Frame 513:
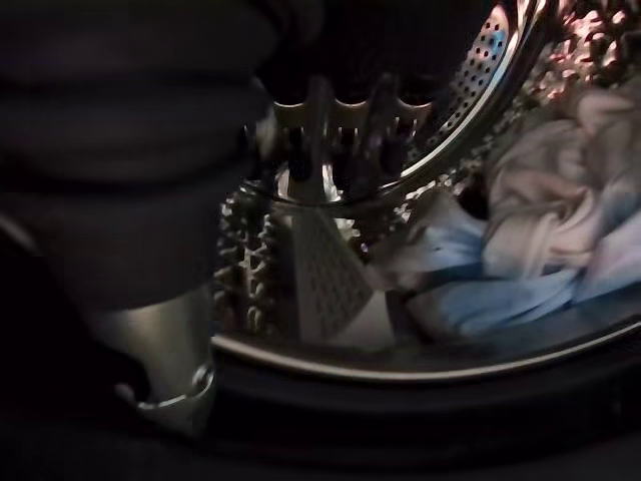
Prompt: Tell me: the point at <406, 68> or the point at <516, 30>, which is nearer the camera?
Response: The point at <406, 68>

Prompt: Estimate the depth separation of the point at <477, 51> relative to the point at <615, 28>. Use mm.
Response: 144 millimeters

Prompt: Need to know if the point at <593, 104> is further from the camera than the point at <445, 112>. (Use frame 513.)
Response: No

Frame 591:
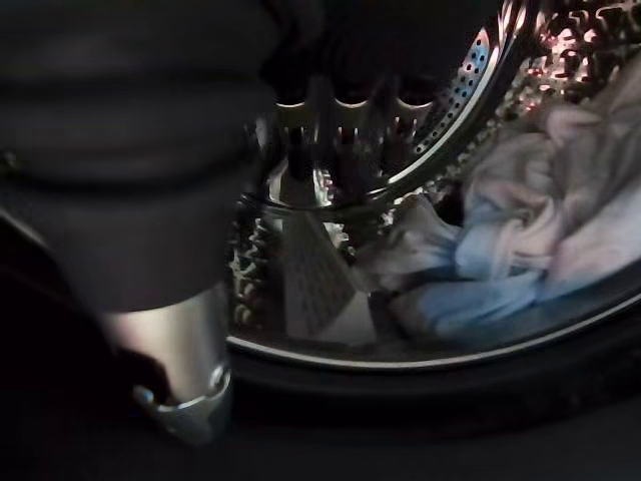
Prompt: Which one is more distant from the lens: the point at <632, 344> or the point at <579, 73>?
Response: The point at <579, 73>

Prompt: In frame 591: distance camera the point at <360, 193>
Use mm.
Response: 462 millimeters

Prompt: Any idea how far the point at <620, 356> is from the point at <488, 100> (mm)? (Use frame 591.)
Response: 446 millimeters

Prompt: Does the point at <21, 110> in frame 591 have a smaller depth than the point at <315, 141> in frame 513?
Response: Yes

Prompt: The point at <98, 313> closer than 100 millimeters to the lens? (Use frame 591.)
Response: Yes

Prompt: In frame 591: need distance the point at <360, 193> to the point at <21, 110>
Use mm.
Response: 441 millimeters

